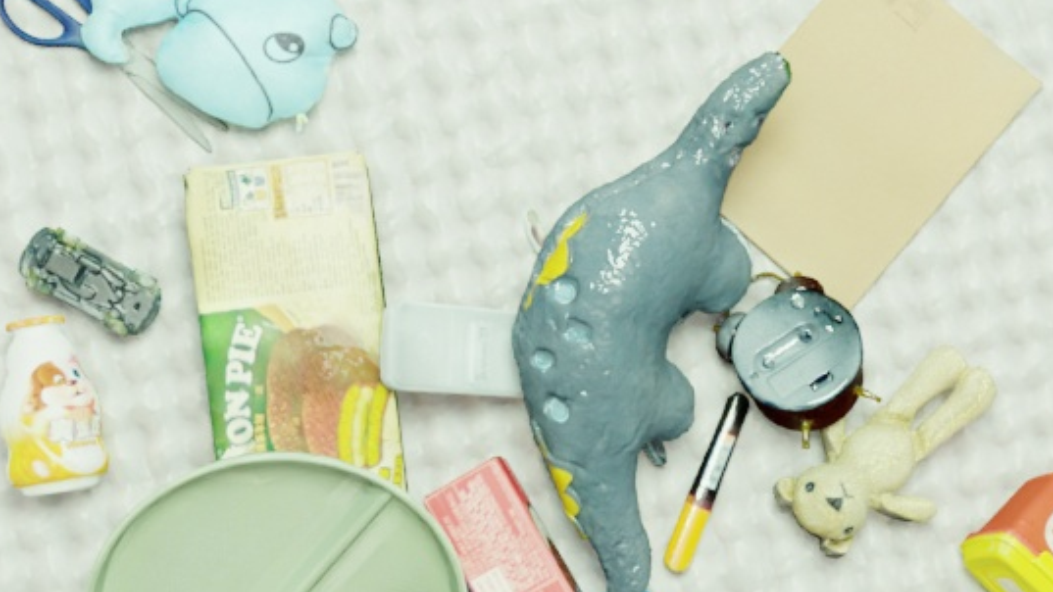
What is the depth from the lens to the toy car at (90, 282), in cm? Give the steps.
Opposite edges: (24, 247), (155, 318)
Actual span across the view ≈ 9.3 cm
Span in pixels = √((155 - 24)² + (318 - 247)²) = 149 px
Focal length ≈ 1800 px
Distance = focal length · actual span / span in pixels = 1800 · 9.3 / 149 = 112.3 cm
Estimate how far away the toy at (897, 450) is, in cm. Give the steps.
Opposite edges: (797, 523), (994, 381)
Actual span across the view ≈ 15.6 cm
Span in pixels = √((994 - 797)² + (523 - 381)²) = 243 px
Distance = focal length · actual span / span in pixels = 1800 · 15.6 / 243 = 115.6 cm
